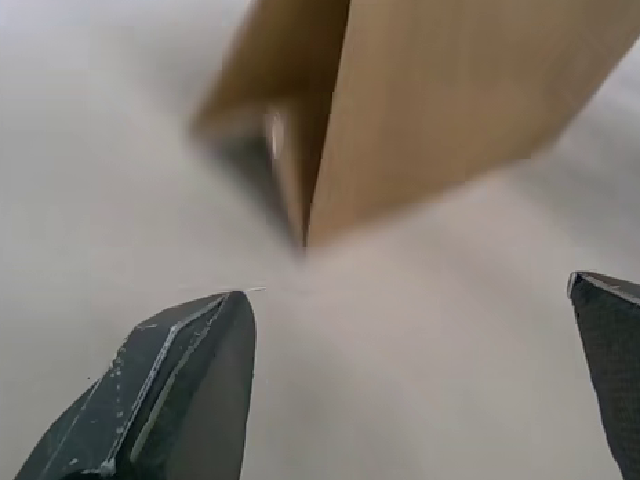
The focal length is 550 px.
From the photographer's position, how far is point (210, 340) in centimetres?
7.4

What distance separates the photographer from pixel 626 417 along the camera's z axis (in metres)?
0.077

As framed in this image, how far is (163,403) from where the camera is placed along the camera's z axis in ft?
0.208

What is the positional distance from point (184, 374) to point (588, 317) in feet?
0.226

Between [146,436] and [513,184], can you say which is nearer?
[146,436]

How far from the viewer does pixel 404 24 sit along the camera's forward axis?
0.155 metres

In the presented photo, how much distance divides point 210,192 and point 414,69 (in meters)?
0.082

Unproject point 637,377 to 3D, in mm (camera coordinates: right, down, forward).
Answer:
(45, 20, 74)

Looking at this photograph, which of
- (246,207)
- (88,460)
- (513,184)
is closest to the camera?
(88,460)

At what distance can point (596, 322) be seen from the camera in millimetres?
89

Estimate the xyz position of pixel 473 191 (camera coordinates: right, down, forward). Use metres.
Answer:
(0.071, -0.023, 0.249)

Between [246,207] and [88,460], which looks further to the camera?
[246,207]

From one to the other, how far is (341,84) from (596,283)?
95 millimetres

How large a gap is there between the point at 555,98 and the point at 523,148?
0.029 m

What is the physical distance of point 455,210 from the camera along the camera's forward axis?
0.769 ft

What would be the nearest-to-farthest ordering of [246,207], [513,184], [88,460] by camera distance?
[88,460]
[246,207]
[513,184]

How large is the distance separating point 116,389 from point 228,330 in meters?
0.019

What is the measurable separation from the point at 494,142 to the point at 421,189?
0.046 m

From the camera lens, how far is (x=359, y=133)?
0.178 m

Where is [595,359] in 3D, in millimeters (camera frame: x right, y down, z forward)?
(47, 20, 89)

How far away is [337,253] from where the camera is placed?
0.195 m

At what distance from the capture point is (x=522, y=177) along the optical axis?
0.268m
